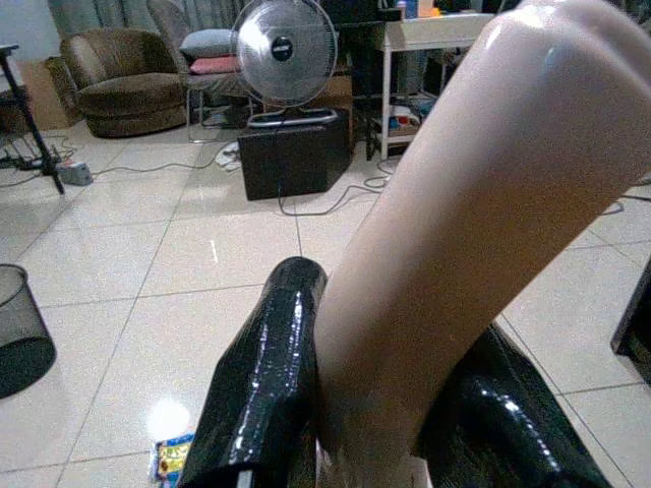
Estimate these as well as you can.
The spot at <618, 439> or the spot at <71, 383>: which one is farther away from the camera?
Answer: the spot at <71, 383>
In three-dimensional space, how far apart are the spot at <114, 409> and the spot at <596, 398>, in cm?
Answer: 105.4 cm
how far is the spot at <618, 439> from the spot at <71, 383> in real life
[cm]
Answer: 120.0 cm
Which of the spot at <328, 473> and the spot at <603, 344> is the camera farther from?
Answer: the spot at <603, 344>
depth from camera for the spot at <114, 409>
[cm]
Answer: 92.3 cm
Quick one: depth of the spot at <596, 398>, in cm?
Answer: 88.3 cm
Report the point-to-point distance between the spot at <603, 344> and the spot at <328, 473>. [cm]
Answer: 117.5 cm
